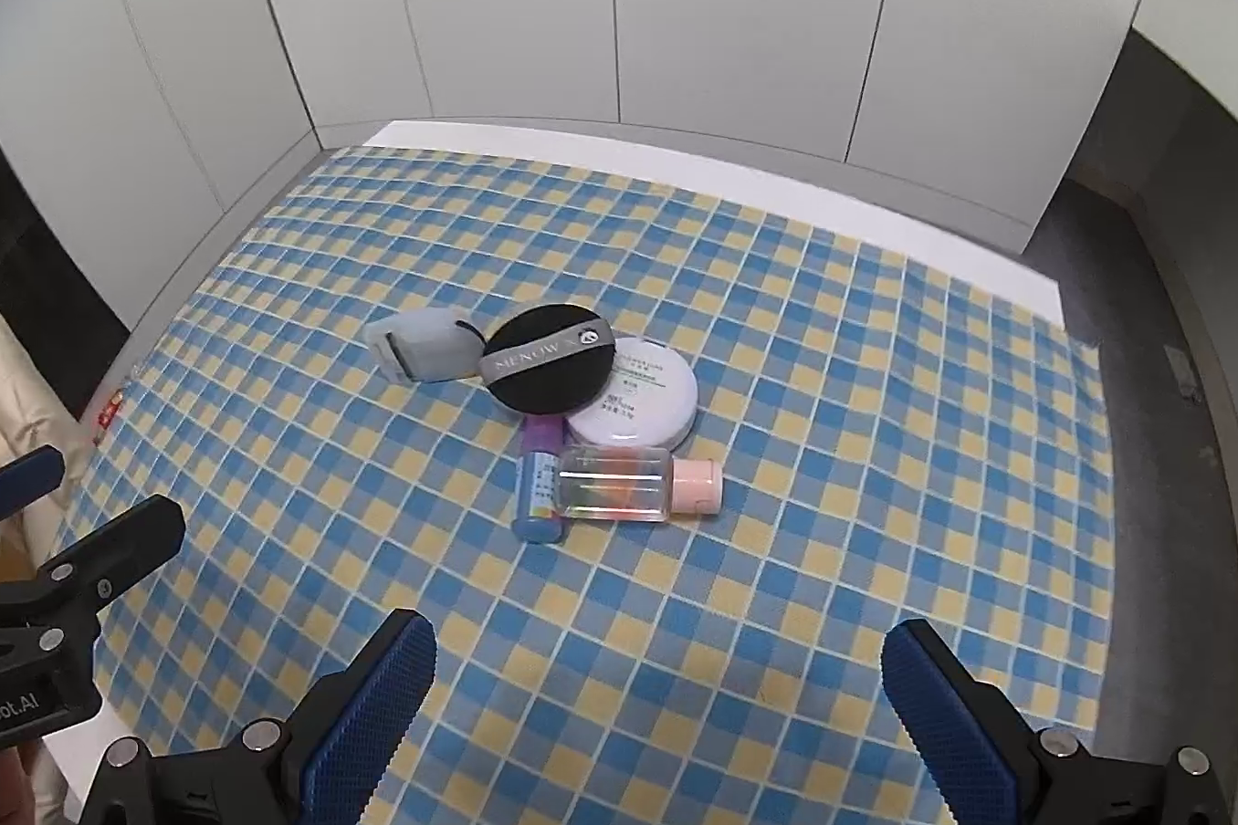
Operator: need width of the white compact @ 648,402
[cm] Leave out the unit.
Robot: 3.8
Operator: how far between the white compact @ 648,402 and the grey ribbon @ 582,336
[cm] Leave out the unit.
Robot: 3.8
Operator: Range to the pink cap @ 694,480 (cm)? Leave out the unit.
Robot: 20.3
